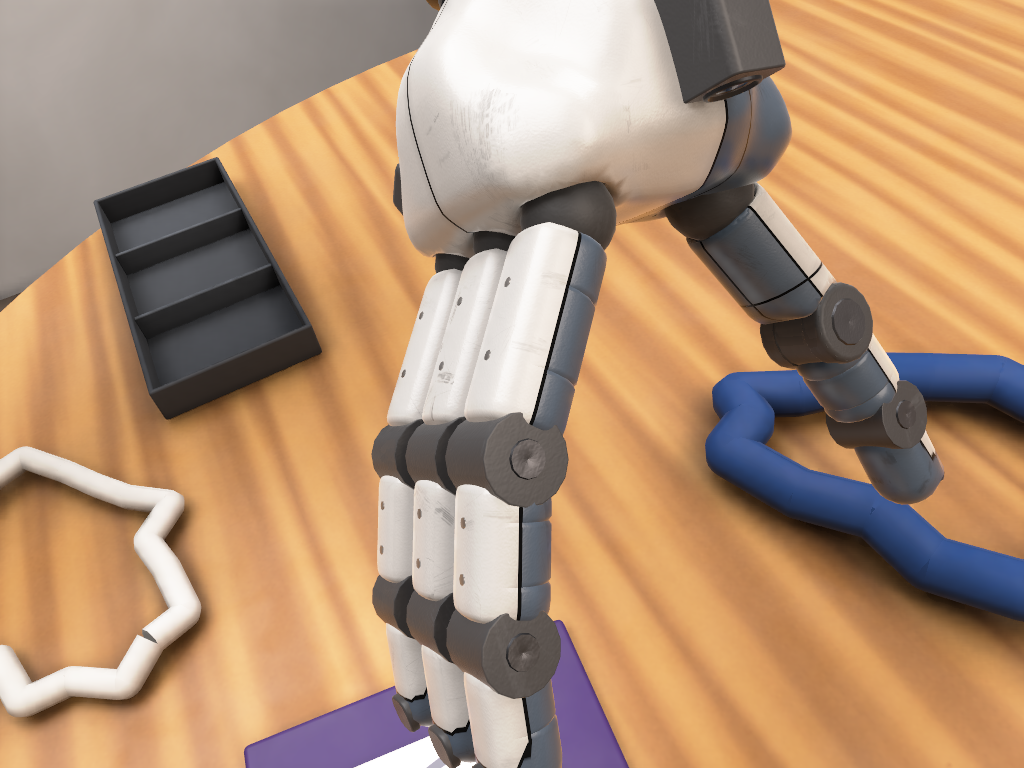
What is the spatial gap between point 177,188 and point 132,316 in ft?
0.50

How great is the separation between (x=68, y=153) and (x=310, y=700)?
5.570 ft

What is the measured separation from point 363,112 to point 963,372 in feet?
1.58

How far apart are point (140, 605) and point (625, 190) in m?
0.30

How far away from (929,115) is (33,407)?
0.59 m

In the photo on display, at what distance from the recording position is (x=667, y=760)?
28.2 cm

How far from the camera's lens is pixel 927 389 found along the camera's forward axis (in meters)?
0.36

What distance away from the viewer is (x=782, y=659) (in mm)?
301

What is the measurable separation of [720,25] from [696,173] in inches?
1.24

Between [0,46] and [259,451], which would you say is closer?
[259,451]

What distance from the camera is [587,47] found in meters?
0.15

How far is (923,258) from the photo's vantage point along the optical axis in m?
0.45

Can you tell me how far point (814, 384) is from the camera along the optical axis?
225mm

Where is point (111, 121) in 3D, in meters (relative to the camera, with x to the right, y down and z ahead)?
(-0.833, -0.546, 1.659)

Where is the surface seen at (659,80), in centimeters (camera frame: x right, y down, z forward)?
(2.8, -5.9, 15.4)

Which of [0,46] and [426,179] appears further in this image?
[0,46]

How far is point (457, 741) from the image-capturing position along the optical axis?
0.16 meters

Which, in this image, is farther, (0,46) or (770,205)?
(0,46)

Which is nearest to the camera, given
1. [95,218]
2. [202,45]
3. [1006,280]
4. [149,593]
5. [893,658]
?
[893,658]

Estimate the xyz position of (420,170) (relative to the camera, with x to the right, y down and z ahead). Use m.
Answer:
(-0.020, -0.047, 0.174)

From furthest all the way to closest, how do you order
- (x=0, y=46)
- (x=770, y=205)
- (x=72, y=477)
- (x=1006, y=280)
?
(x=0, y=46) → (x=1006, y=280) → (x=72, y=477) → (x=770, y=205)

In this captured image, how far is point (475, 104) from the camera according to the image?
0.15 meters

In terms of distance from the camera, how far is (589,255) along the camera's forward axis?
15.1 centimetres
